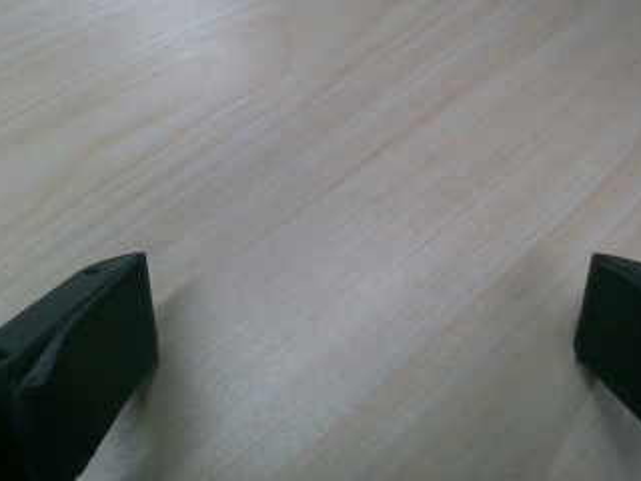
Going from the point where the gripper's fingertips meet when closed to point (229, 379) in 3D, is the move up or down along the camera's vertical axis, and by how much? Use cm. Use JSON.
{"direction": "down", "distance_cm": 3.0}

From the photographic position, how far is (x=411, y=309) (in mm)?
124

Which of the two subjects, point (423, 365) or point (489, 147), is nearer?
point (423, 365)

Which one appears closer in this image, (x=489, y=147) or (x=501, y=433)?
(x=501, y=433)

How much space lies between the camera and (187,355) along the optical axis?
119mm

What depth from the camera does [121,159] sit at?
0.15 m

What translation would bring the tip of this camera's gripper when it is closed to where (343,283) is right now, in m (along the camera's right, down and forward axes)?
(-0.003, 0.005, 0.014)

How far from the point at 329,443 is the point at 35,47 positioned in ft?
0.59

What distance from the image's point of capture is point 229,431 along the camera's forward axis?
110 mm

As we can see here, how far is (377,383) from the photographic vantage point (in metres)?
0.12

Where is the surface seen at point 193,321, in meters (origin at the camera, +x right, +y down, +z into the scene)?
(-0.036, 0.023, 0.123)

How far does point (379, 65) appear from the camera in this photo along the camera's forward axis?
0.17 m

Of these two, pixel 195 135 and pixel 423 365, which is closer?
pixel 423 365

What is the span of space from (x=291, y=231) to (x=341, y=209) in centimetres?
1.7

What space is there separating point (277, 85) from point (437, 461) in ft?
0.43

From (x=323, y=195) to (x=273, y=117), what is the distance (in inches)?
1.44

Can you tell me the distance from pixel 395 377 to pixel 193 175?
3.51 inches

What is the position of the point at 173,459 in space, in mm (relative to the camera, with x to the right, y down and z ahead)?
(-37, 55, 108)

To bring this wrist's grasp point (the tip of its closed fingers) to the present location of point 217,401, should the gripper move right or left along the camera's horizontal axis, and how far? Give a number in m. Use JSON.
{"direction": "left", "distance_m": 0.037}

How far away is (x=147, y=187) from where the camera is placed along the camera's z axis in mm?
141

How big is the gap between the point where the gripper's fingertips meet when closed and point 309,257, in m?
0.02

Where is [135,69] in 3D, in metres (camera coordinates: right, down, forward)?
(-0.070, -0.065, 0.164)

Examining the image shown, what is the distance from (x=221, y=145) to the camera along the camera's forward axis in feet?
0.49

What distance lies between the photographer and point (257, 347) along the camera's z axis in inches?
4.71

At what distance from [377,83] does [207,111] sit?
63mm
